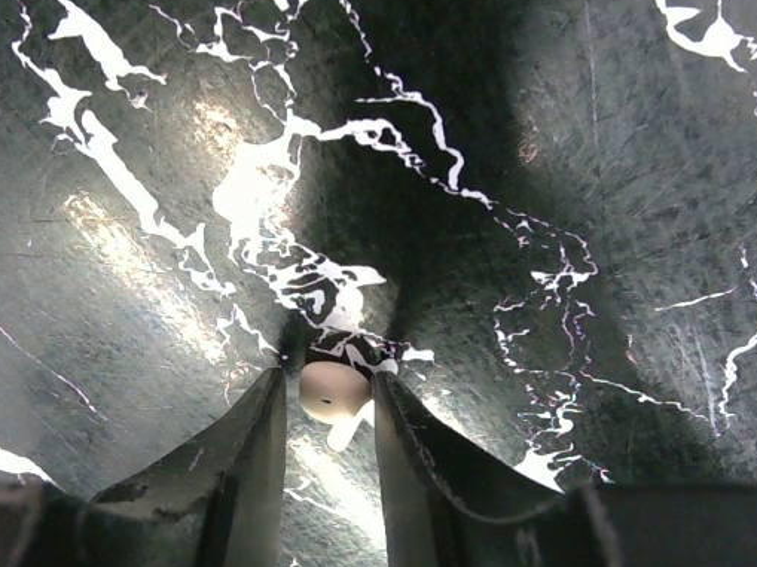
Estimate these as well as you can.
Distance of the tiny cream earbud at 330,389 from the lens?
Answer: 150 millimetres or so.
